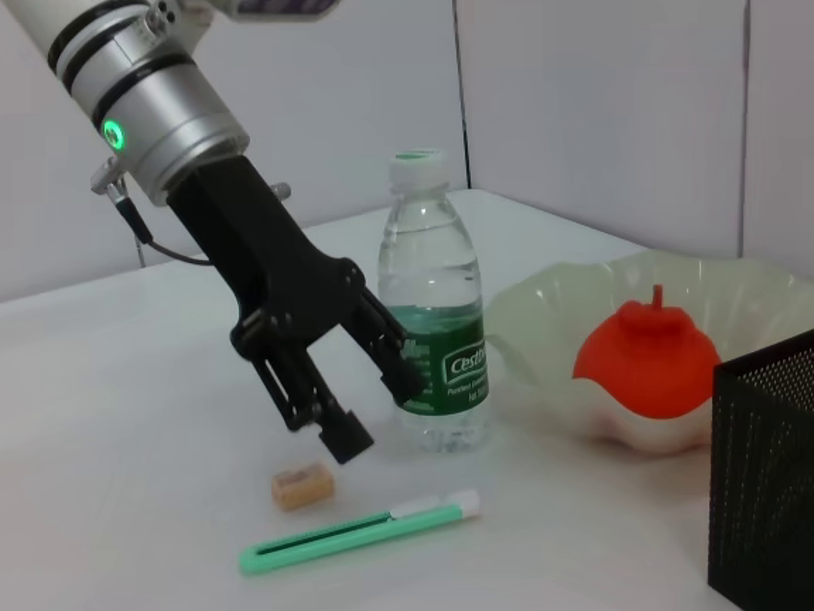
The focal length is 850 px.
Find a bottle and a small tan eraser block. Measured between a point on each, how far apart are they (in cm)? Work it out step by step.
Bottle: at (428, 275), depth: about 47.5 cm
Small tan eraser block: at (294, 490), depth: about 47.7 cm
Difference across the image: about 14.1 cm
Depth difference = 47.7 - 47.5 = 0.2 cm
Straight-line distance = sqrt(difference across the image^2 + depth difference^2) = sqrt(14.1^2 + 0.2^2) = 14.1 cm
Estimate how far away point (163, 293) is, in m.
0.833
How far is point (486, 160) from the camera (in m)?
1.018
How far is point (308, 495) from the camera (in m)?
0.481
